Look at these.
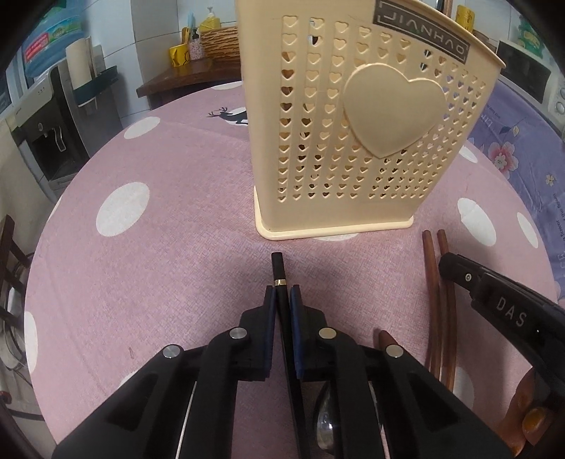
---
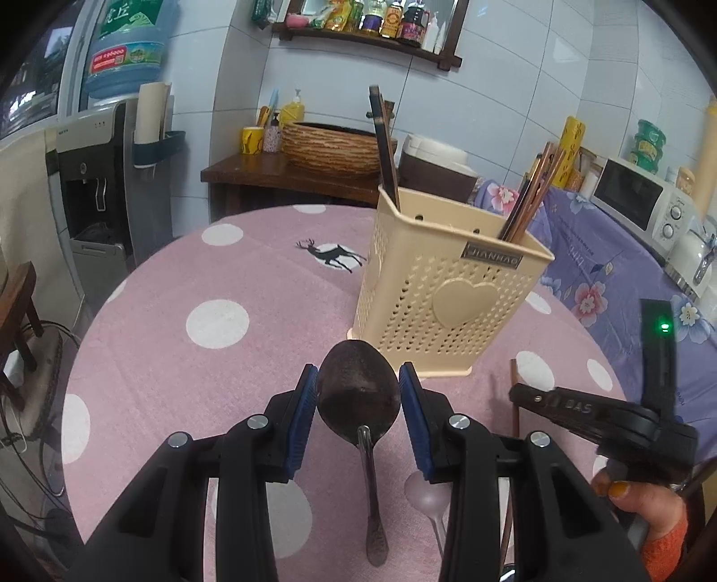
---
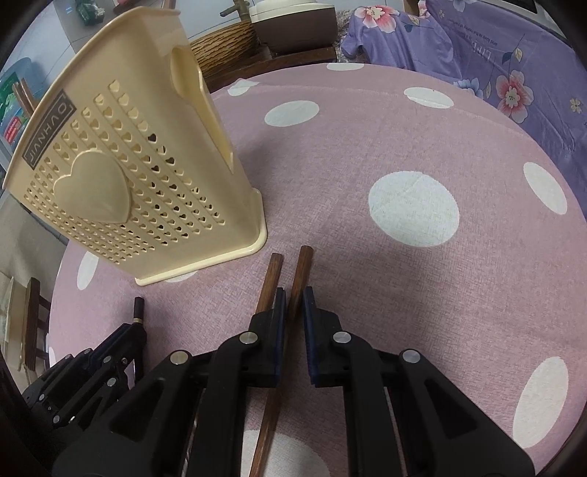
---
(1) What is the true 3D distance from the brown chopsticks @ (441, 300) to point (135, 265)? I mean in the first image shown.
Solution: ~232 mm.
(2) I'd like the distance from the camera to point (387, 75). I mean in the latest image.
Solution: ~271 mm.
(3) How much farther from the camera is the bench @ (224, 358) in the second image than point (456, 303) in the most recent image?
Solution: 124 mm.
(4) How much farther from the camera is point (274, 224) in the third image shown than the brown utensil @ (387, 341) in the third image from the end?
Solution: 58 mm.
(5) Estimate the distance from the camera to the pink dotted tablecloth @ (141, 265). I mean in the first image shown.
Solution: ~138 mm.
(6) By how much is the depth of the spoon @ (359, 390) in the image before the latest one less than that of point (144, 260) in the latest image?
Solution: 37 mm.
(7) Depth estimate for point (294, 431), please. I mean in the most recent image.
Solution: ~89 mm.
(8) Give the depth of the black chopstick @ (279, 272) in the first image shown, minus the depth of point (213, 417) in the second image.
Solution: -48 mm.
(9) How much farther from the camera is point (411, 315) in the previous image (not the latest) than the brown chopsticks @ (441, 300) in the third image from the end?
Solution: 80 mm.
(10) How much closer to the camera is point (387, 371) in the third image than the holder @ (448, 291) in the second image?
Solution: 126 mm.
